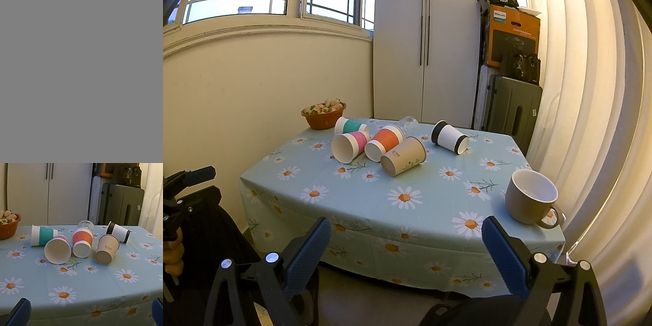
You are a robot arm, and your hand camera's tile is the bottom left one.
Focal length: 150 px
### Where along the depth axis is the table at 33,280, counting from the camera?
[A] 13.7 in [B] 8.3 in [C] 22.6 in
A

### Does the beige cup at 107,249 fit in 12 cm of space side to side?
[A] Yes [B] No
A

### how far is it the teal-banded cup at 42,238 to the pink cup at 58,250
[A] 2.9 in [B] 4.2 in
B

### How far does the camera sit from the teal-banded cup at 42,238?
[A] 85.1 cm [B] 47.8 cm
B

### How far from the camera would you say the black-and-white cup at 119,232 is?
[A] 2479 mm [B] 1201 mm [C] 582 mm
C

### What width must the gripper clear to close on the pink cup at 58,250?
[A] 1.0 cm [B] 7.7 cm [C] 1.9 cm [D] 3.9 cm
B

